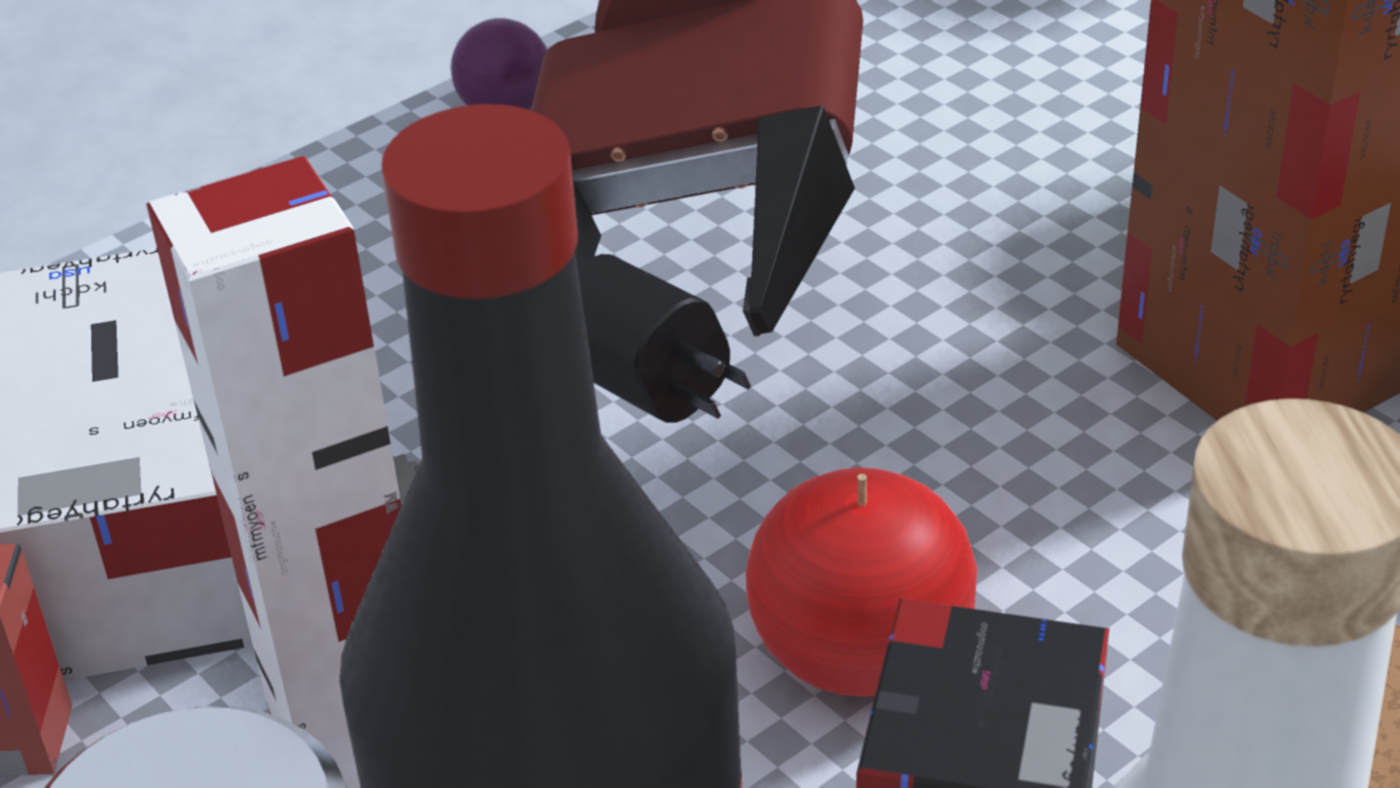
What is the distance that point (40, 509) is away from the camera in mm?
654

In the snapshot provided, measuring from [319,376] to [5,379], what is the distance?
0.18 metres

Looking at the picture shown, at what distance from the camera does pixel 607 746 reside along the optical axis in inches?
16.05

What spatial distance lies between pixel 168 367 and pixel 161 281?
0.04 meters

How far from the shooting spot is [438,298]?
36.6 cm

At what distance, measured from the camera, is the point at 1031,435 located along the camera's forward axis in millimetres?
758

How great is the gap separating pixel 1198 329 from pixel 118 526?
34.8cm

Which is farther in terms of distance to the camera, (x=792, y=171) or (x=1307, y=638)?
(x=792, y=171)

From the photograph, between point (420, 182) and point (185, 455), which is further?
point (185, 455)

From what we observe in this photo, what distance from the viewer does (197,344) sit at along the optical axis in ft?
1.79

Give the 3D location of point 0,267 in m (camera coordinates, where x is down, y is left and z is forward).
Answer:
(-0.113, 0.624, 2.035)

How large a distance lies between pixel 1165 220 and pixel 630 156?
0.574ft

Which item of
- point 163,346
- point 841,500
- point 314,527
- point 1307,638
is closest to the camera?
point 1307,638

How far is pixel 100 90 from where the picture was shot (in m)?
2.25

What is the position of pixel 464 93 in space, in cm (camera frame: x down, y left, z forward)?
(-11.8, 9.3, 89.7)

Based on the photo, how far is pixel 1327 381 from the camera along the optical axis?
2.410 feet

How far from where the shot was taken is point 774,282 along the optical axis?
0.66 metres

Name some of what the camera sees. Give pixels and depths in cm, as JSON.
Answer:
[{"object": "ball", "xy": [498, 63], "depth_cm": 88.7}]
